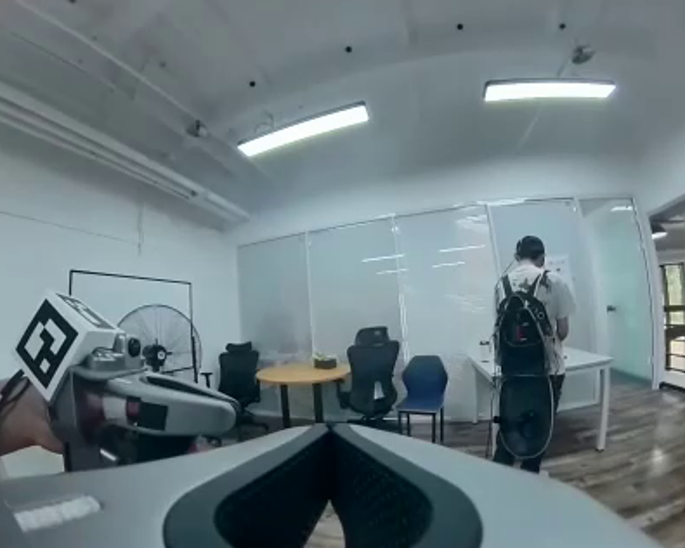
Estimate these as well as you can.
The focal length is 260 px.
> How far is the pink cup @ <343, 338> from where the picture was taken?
This photo doesn't show any pink cup.
